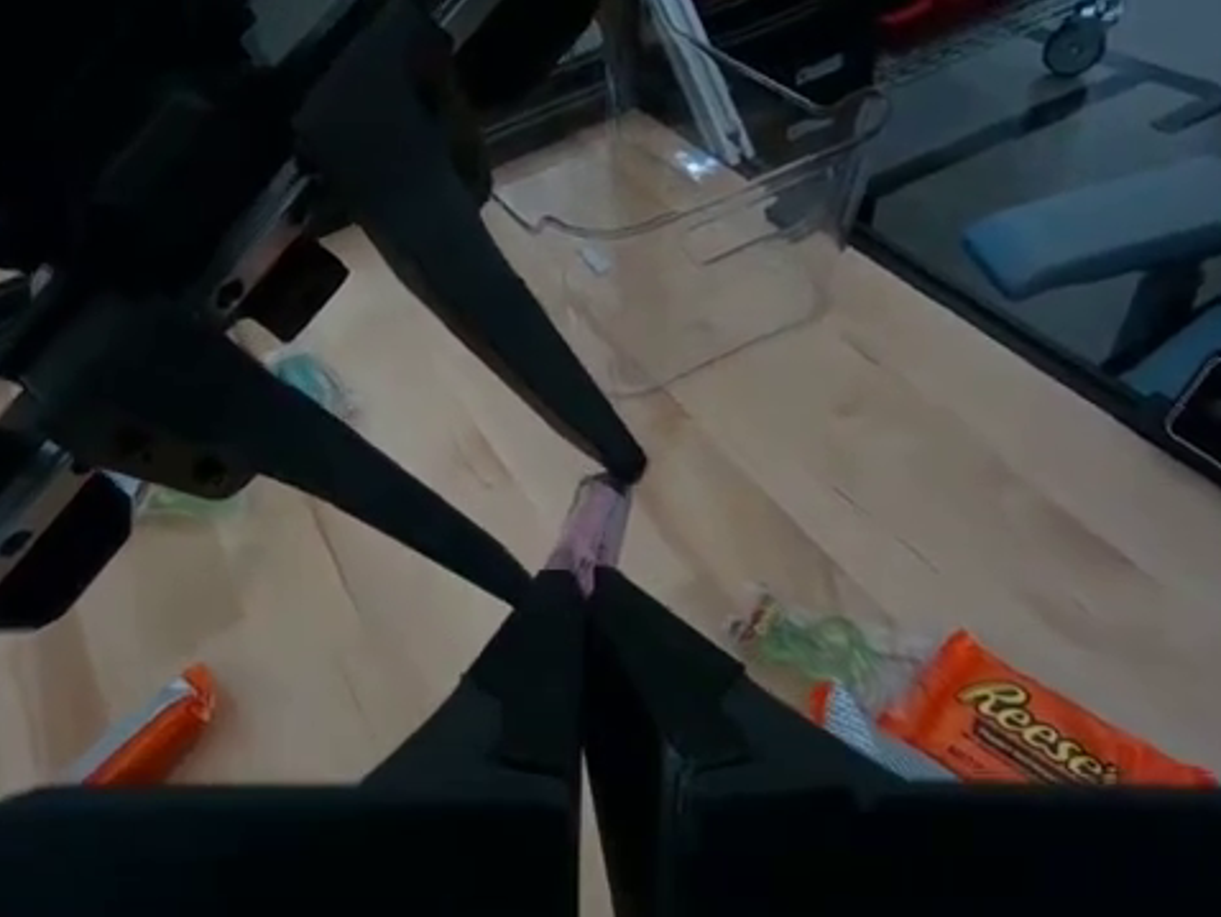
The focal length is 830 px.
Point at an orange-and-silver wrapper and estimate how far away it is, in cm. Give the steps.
Pixel: (151, 739)
Edge pixels: (128, 715), (177, 764)
Span in the image = √((177 − 128)² + (764 − 715)²) = 69 px
Real span ≈ 2.8 cm
Depth = focal length × real span / span in the image = 830 × 2.8 / 69 = 33.7 cm
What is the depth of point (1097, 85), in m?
2.042
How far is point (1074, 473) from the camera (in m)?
0.349
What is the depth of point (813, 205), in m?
0.379
